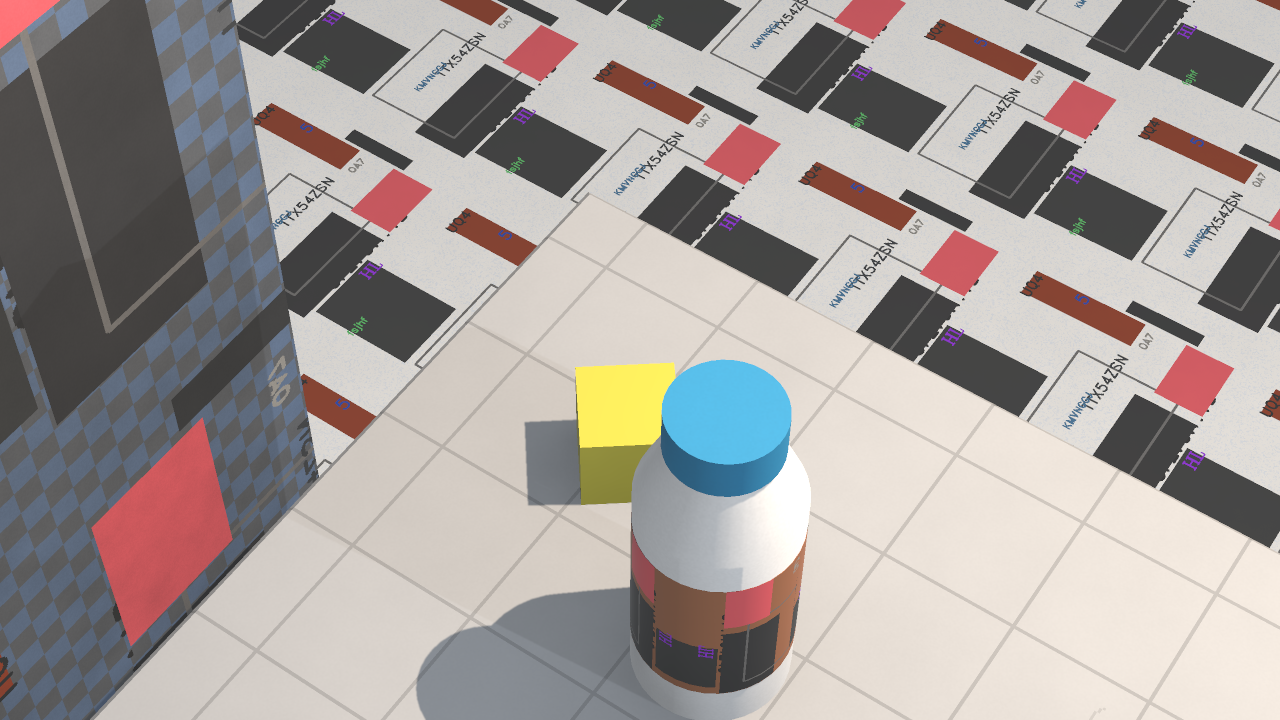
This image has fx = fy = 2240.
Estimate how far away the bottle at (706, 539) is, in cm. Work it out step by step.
Real span ≈ 4.2 cm
Edge pixels: (631, 538), (805, 541)
Span in pixels = sqrt((805 - 631)^2 + (541 - 538)^2) = 174 px
Depth = focal length * real span / span in pixels = 2240 * 4.2 / 174 = 54.1 cm
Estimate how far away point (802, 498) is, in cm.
53.5
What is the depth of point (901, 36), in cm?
206.1
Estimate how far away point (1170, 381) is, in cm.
182.0
